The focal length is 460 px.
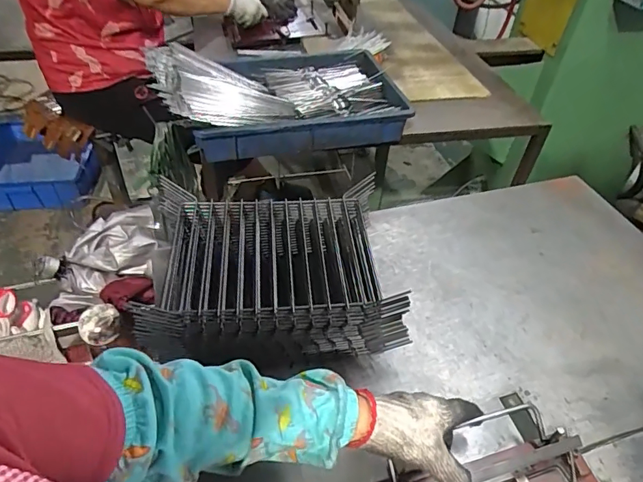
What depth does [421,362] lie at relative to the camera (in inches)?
23.06

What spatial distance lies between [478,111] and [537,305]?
60.0 centimetres

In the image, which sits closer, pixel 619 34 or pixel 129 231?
pixel 129 231

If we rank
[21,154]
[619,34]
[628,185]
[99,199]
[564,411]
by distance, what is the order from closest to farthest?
[564,411], [619,34], [99,199], [628,185], [21,154]

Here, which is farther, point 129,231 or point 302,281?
point 129,231

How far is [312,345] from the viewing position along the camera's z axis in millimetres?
555

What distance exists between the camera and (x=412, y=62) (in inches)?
51.05

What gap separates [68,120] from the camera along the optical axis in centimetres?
129.9

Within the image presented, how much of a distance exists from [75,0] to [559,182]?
1194 millimetres

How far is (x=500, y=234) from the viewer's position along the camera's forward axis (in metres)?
0.765

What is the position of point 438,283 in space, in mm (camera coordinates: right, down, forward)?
(177, 64, 688)

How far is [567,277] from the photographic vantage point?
0.703 meters

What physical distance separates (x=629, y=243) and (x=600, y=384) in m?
0.307

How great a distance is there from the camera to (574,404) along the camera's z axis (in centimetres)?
55.8

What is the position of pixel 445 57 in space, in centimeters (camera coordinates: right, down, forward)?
(36.5, -53.9, 134.3)

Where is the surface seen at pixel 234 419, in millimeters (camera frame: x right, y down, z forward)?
(-74, 151, 387)

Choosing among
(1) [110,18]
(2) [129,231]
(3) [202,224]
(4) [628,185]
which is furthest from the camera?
(4) [628,185]

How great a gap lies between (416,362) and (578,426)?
0.197 metres

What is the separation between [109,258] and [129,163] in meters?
1.712

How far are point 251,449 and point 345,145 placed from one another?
0.704m

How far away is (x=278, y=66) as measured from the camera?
106.0 centimetres

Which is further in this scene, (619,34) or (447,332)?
(619,34)

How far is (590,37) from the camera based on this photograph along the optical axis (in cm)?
145.9
